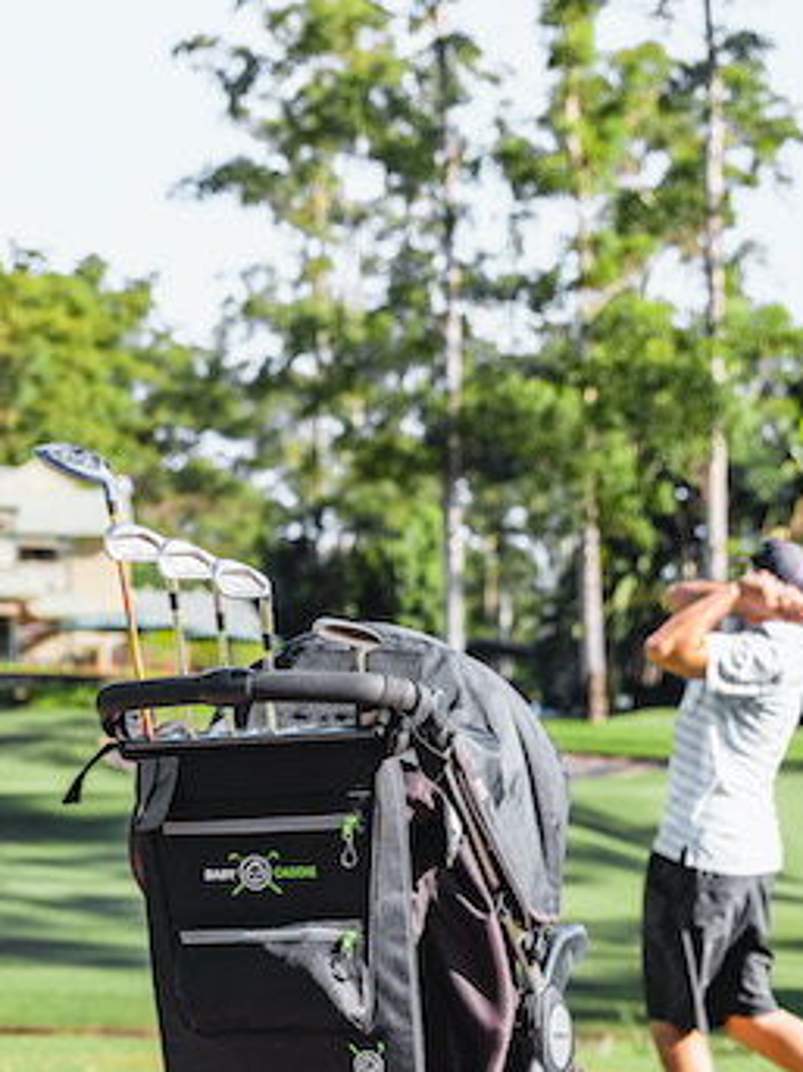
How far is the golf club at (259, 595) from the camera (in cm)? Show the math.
Edges: (257, 570), (266, 730)
Physical size: about 31.6 cm
Size in pixels = sqrt((266 - 257)^2 + (730 - 570)^2) = 160 px
Focal length: about 5000 px
Distance = focal length * physical size / size in pixels = 5000 * 31.6 / 160 = 987.5 cm
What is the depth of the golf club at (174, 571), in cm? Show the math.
Edges: (208, 551), (188, 729)
Physical size: about 34.2 cm
Size in pixels = sqrt((208 - 188)^2 + (729 - 551)^2) = 179 px
Distance = focal length * physical size / size in pixels = 5000 * 34.2 / 179 = 955.3 cm
